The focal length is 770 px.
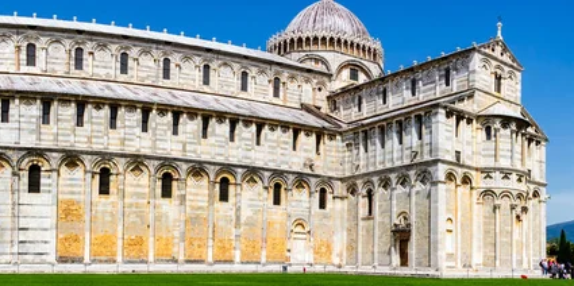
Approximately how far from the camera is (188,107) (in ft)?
163

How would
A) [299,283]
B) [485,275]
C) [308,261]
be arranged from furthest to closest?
[308,261]
[485,275]
[299,283]

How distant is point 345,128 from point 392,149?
5.97 metres

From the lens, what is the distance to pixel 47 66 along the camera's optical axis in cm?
5258

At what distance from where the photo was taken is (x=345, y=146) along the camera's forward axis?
5595 centimetres

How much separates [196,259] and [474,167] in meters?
18.8

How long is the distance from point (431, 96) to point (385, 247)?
10.9m

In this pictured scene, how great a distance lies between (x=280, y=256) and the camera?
5278 cm

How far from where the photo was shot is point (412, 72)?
54.1 metres

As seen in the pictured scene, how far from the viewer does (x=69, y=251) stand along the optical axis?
4628 cm

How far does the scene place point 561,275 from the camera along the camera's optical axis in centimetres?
4750

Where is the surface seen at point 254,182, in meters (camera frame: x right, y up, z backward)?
(-2.18, -2.70, -52.01)

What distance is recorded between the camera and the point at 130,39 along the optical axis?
180 feet

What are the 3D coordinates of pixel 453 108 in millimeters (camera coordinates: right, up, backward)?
(10408, 2161, -47541)

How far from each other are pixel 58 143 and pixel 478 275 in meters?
26.4

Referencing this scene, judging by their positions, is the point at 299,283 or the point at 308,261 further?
the point at 308,261

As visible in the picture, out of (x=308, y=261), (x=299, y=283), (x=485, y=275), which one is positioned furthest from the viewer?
(x=308, y=261)

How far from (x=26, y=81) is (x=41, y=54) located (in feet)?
10.7

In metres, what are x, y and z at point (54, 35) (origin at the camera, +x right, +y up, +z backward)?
(-15.74, 7.28, -53.03)

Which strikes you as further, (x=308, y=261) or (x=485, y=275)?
(x=308, y=261)

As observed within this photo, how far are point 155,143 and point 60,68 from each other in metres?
9.56

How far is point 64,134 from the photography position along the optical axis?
1849 inches

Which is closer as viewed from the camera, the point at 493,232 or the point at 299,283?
the point at 299,283
